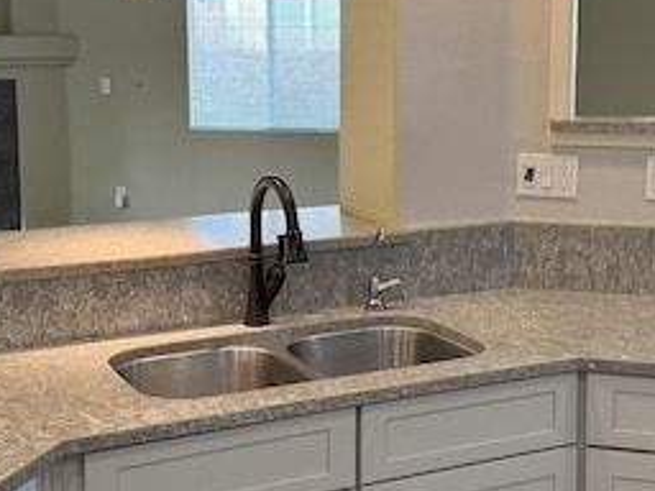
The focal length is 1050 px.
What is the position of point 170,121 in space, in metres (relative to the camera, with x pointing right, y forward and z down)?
(-1.17, 7.89, -0.93)

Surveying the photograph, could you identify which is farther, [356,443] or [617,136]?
[617,136]

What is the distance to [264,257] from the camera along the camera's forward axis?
246 cm

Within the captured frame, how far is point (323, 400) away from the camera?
198 centimetres

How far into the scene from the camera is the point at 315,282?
2575 mm

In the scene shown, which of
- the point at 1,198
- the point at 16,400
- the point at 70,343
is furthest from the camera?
the point at 1,198

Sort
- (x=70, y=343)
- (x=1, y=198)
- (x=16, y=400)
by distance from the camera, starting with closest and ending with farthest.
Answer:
(x=16, y=400)
(x=70, y=343)
(x=1, y=198)

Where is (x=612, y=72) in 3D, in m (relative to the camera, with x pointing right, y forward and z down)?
(1.66, 6.01, -1.01)

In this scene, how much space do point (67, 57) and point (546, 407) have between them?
6456 mm

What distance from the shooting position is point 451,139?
265 cm

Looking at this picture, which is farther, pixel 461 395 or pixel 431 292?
pixel 431 292

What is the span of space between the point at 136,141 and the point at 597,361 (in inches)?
244

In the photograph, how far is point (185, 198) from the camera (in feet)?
26.1

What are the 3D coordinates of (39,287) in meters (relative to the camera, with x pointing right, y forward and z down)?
(-0.62, 2.32, 0.09)

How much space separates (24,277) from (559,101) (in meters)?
1.37

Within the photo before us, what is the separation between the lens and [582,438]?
7.38 feet

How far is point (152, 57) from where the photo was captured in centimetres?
785

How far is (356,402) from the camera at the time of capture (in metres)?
2.01

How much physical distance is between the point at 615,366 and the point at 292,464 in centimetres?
70

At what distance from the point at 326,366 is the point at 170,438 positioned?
2.19ft

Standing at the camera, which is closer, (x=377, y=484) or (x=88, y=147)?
(x=377, y=484)

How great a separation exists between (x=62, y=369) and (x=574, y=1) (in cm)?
151

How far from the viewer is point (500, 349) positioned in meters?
2.24
